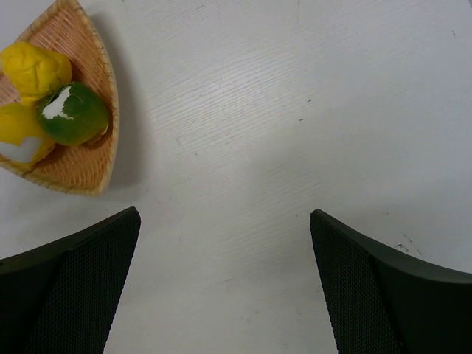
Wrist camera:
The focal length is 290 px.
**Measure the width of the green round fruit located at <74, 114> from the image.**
6.6 cm

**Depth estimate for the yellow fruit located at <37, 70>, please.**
30.2 cm

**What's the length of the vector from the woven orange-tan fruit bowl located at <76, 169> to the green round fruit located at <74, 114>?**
8.3 cm

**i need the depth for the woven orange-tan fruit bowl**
34.5 cm

